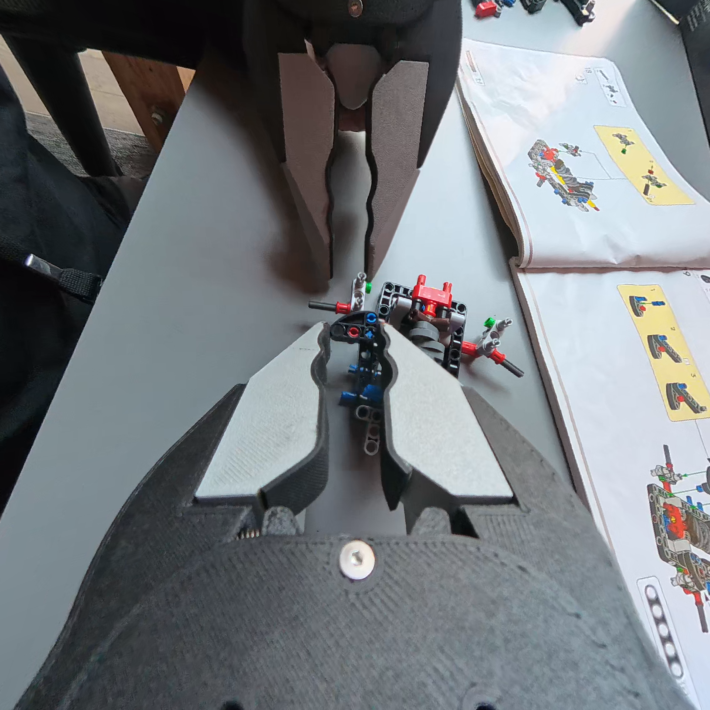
ok so point (405, 98) and point (497, 216), which one is further away from the camera in this shot

point (497, 216)

ok so point (114, 223) and point (649, 219), which one is further away from the camera in this shot

point (114, 223)

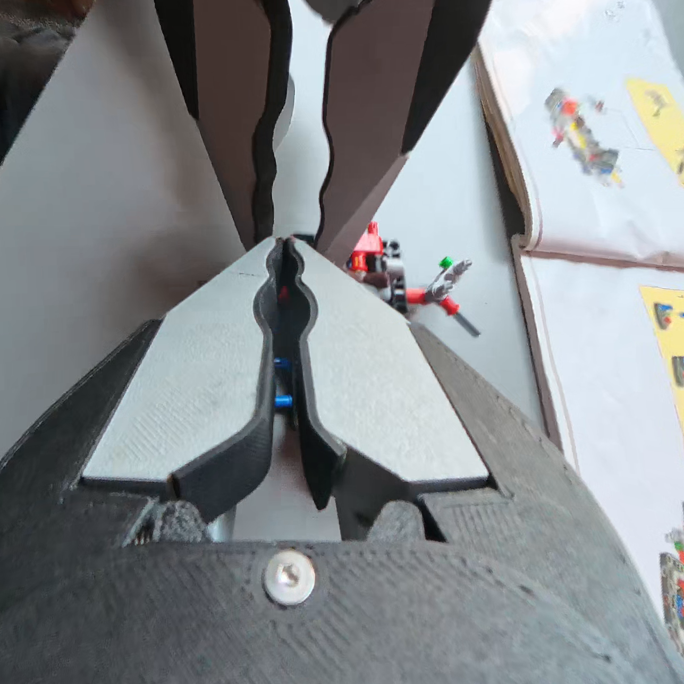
ok so point (59, 184) and point (564, 316), which one is further away from the camera in this shot

point (564, 316)

ok so point (151, 213) and point (491, 74), which one is further away from the camera in this shot

point (491, 74)

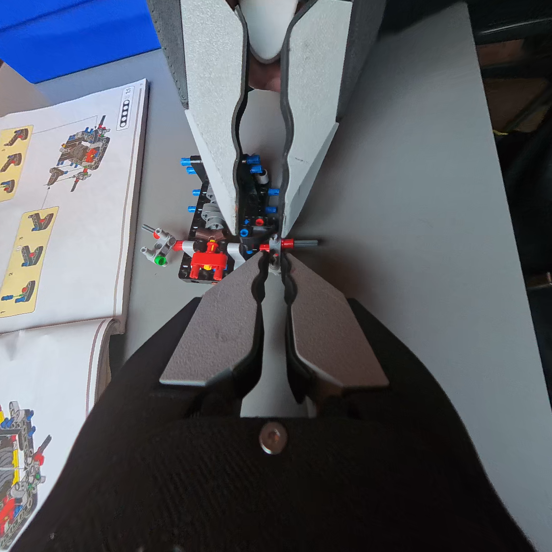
ok so point (474, 361) and point (15, 193), which one is further away from the camera in this shot

point (15, 193)

ok so point (324, 328) and point (462, 266), which one is further away from the camera in this shot

point (462, 266)

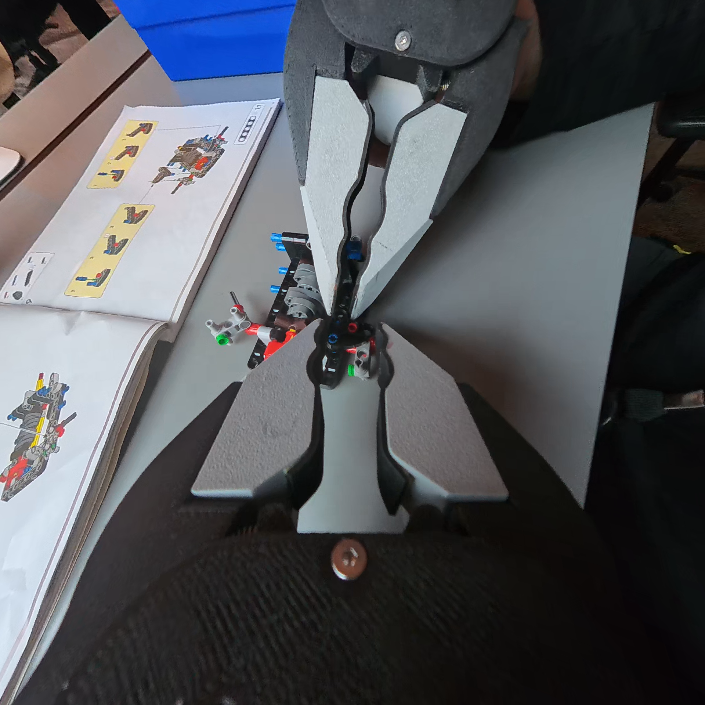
ok so point (217, 19) and point (317, 132), which one is further away from the camera in this shot

point (217, 19)

ok so point (325, 2) and point (444, 444), which one is further away from the camera in this shot

point (325, 2)

